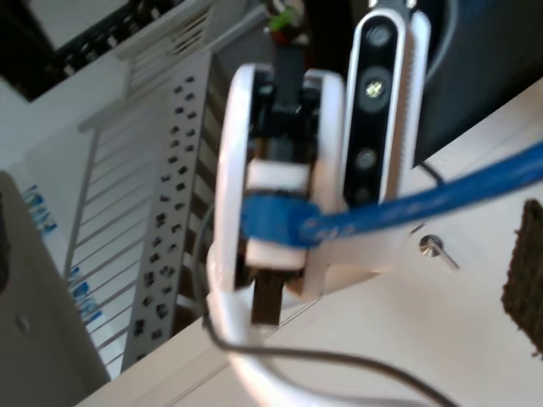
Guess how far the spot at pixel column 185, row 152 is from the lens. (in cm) 422.1 cm
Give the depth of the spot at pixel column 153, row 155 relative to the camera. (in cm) 421.4 cm
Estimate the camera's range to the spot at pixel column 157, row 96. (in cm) 418.9 cm
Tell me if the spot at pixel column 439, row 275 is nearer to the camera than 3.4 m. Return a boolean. true
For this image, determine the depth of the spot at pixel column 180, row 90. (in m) 4.245 m
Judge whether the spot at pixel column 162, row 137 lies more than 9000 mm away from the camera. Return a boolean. false
